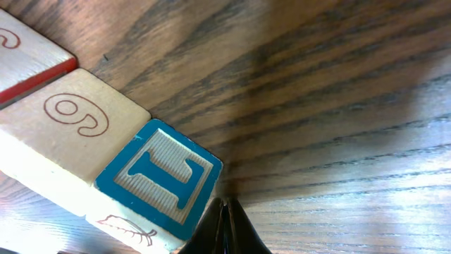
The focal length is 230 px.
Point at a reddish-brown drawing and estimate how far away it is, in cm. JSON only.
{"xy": [113, 221], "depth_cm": 6.8}
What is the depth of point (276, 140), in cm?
6.9
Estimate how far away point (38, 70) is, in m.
0.064
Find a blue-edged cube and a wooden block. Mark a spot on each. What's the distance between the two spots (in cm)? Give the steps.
Blue-edged cube: at (153, 185), depth ~ 6.5 cm
Wooden block: at (71, 124), depth ~ 6.3 cm
Difference in the image plane ~ 2.9 cm
Depth difference = 6.5 - 6.3 = 0.2 cm
Straight-line distance = sqrt(difference in the image plane**2 + depth difference**2) = sqrt(2.9**2 + 0.2**2) = 2.9 cm
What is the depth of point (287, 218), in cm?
9.2
